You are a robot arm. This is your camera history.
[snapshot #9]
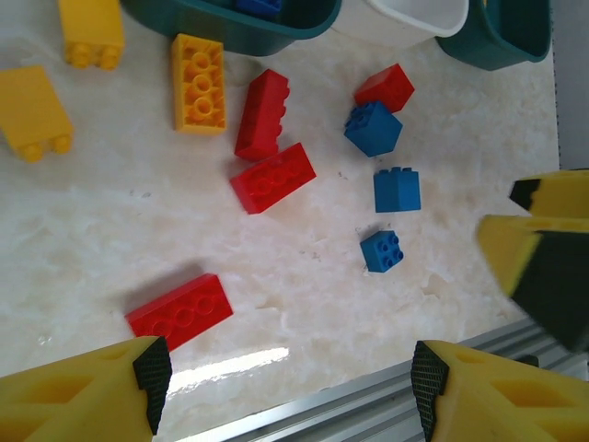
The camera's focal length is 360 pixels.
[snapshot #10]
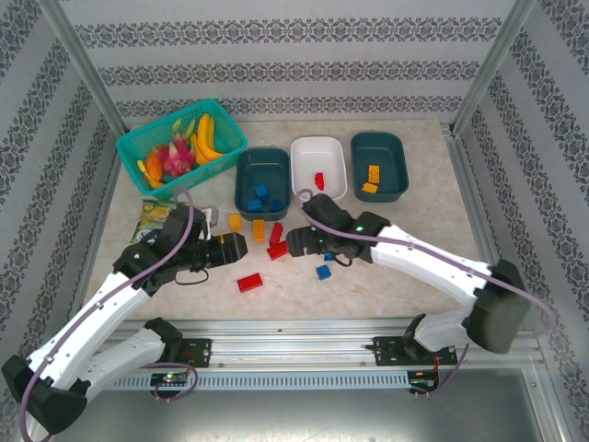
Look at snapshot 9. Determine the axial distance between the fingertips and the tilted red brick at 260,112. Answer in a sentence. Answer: For the fingertips to be even with the tilted red brick at 260,112, the arm must advance 20.5 centimeters.
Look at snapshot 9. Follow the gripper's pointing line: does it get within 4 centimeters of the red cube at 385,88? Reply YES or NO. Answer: NO
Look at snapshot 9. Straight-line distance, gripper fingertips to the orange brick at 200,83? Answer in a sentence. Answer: The separation between the fingertips and the orange brick at 200,83 measures 22.1 centimeters.
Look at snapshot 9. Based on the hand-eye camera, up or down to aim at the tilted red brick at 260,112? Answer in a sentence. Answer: To face the tilted red brick at 260,112 head-on, the arm should shift in its camera frame up.
